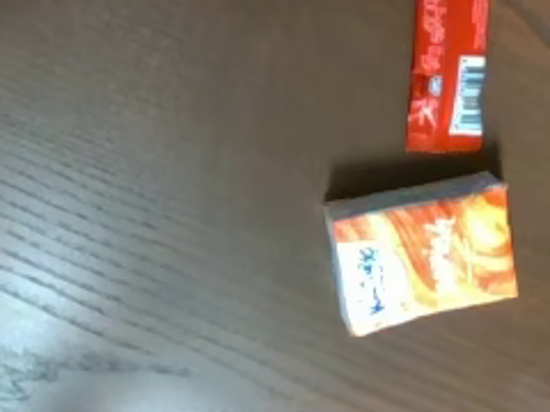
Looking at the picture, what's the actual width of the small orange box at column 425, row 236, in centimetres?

7.1 centimetres

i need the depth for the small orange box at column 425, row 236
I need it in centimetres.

29.6 centimetres

